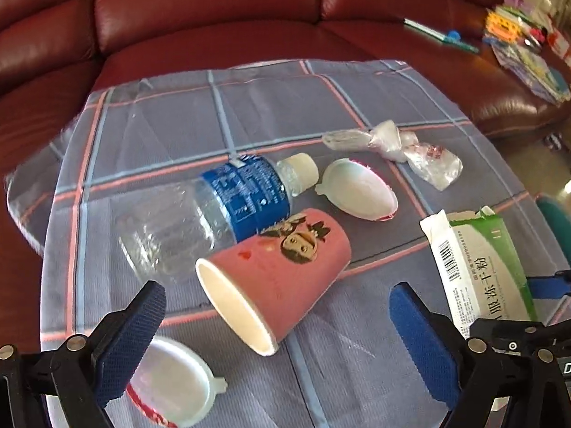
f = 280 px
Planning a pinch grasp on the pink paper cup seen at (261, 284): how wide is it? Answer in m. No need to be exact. About 0.06 m
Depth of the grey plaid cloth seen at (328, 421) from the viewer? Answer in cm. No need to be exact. About 15 cm
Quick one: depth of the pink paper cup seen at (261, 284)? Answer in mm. About 142 mm
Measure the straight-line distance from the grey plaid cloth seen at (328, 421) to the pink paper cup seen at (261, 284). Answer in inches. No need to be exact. About 5 in
